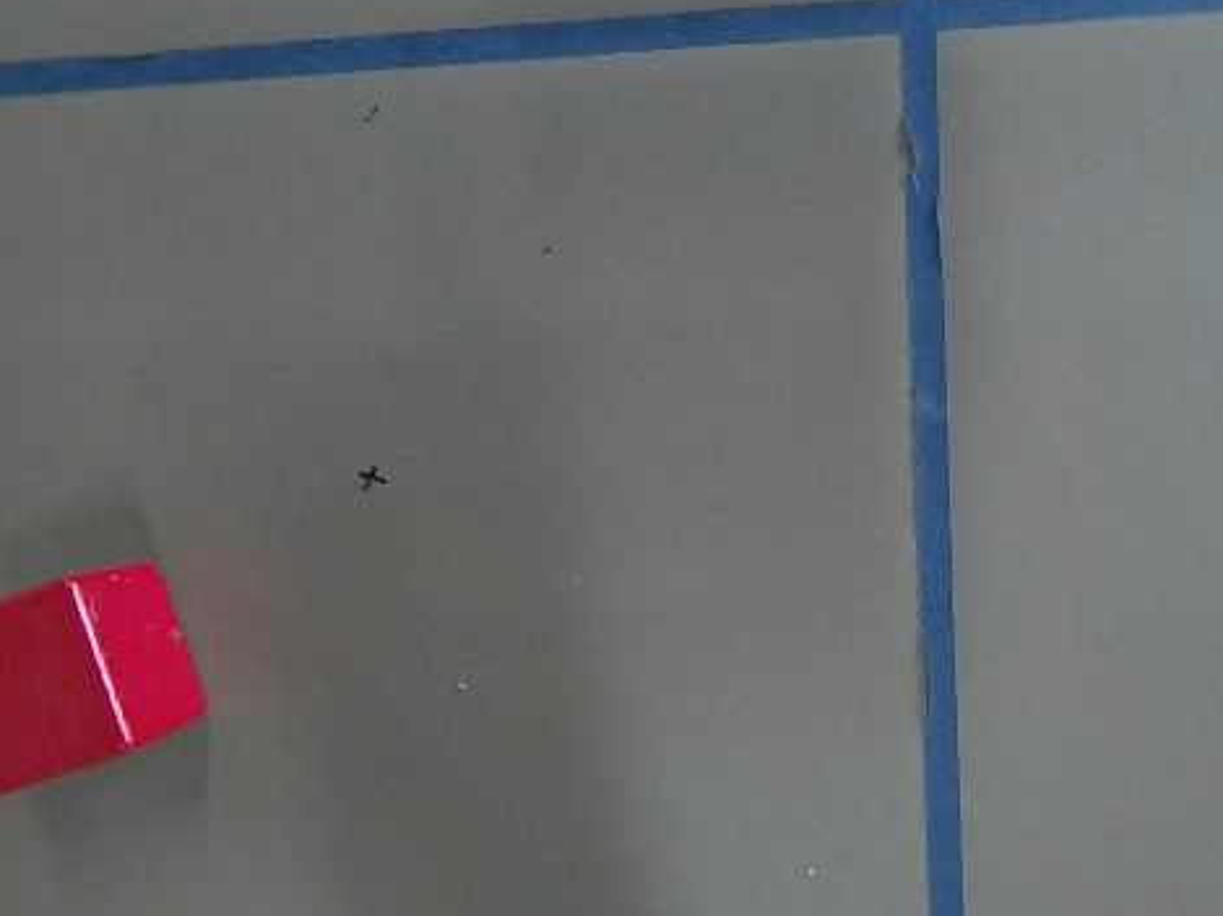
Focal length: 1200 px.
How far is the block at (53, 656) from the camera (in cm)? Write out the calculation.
Physical span: about 4.9 cm
Endpoints: (31, 589), (89, 764)
Apparent span = sqrt((89 - 31)^2 + (764 - 589)^2) = 184 px
Depth = focal length * physical span / apparent span = 1200 * 4.9 / 184 = 32.0 cm
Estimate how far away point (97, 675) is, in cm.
31.6
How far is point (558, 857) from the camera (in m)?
0.37
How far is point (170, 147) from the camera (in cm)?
35.7
